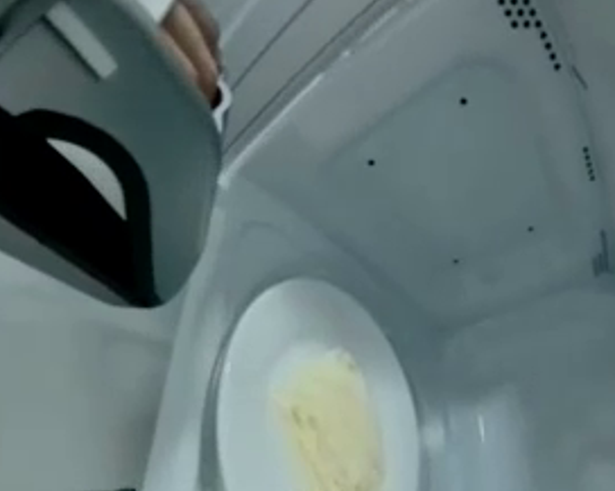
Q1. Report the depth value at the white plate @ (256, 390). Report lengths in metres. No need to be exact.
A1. 0.12 metres.

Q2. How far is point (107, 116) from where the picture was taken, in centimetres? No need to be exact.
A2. 7 centimetres.

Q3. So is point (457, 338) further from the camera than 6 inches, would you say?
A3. Yes.

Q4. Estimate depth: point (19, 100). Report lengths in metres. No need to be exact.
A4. 0.06 metres.

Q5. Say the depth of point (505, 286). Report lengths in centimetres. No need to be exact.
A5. 28 centimetres.

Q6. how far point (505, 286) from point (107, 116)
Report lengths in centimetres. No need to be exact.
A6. 30 centimetres.

